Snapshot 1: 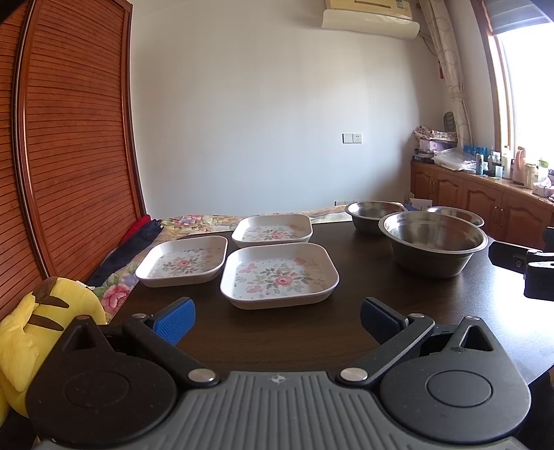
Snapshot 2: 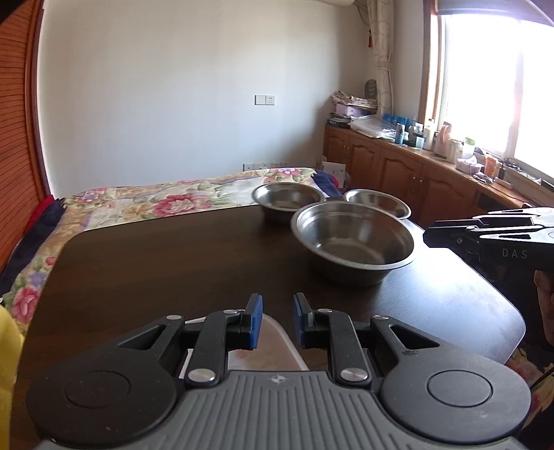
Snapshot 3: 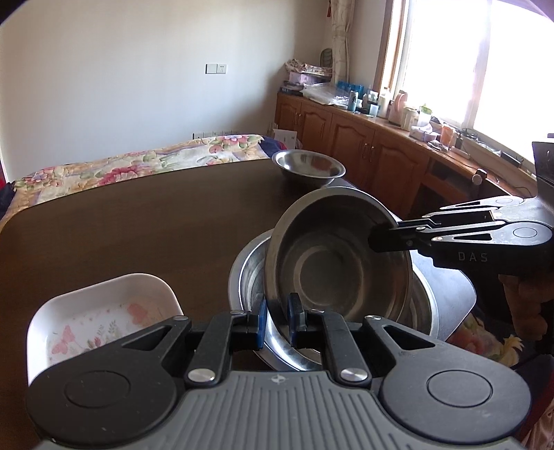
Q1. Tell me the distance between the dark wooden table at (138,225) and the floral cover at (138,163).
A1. 3.2 ft.

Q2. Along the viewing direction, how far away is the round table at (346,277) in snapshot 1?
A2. 1.2 ft.

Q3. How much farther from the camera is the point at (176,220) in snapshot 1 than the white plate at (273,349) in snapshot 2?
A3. 3.9 ft.

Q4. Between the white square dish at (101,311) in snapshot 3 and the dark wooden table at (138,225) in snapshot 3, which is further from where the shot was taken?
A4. The dark wooden table.

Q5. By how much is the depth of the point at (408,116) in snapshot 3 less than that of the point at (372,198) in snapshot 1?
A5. 3.1 ft.

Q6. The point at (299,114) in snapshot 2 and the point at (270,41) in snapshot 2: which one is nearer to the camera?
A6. The point at (270,41) in snapshot 2.

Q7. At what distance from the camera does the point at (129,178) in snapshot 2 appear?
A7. 5.9 ft.

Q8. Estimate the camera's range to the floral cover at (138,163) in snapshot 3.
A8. 3.5 ft.

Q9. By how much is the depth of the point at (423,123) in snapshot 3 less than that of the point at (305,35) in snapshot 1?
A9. 1.3 ft.

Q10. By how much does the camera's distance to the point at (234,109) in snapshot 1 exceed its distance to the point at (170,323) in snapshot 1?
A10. 6.0 ft.

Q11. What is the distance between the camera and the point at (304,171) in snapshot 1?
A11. 7.1 ft.

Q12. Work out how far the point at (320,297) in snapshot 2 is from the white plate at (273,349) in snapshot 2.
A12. 0.4 ft.

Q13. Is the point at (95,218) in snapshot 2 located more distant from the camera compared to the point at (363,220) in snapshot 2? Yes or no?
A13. Yes.

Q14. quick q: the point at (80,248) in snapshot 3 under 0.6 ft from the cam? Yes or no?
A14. No.

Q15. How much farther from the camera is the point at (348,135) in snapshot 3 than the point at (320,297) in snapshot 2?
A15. 4.0 ft.

